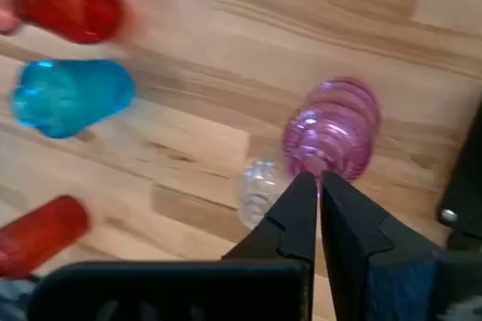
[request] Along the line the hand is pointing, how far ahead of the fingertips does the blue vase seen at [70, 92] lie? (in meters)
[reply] 0.191 m
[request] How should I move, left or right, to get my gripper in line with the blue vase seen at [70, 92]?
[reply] Left
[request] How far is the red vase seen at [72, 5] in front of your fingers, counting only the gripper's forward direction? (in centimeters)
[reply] 22.3 cm
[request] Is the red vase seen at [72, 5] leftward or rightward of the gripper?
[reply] Left
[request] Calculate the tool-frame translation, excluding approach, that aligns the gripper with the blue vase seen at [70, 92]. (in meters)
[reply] 0.192 m left, 0.021 m down
